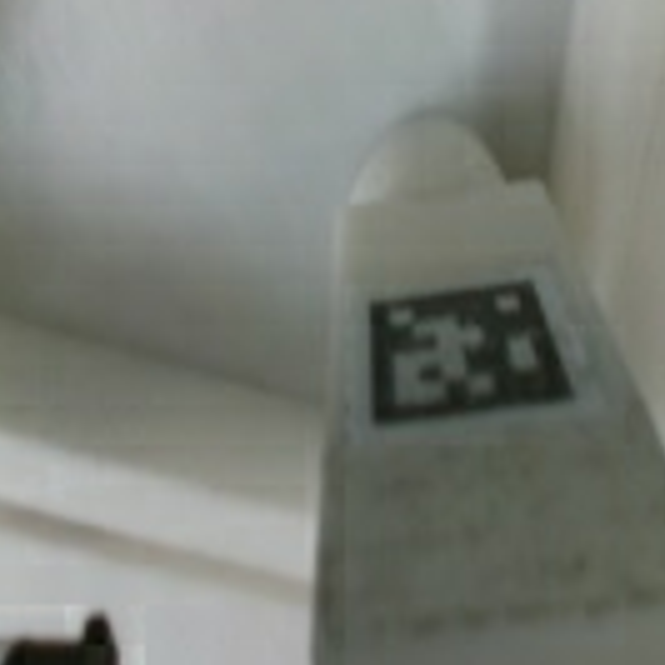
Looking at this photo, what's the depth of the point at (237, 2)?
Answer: 5.4 inches
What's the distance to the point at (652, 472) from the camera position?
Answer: 2.7 inches
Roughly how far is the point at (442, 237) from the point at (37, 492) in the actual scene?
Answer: 2.7 inches
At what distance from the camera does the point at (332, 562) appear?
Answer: 2.6 inches
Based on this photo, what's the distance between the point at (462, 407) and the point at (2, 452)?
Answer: 3.2 inches
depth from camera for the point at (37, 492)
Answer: 5.1 inches
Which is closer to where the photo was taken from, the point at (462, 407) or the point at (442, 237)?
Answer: The point at (462, 407)
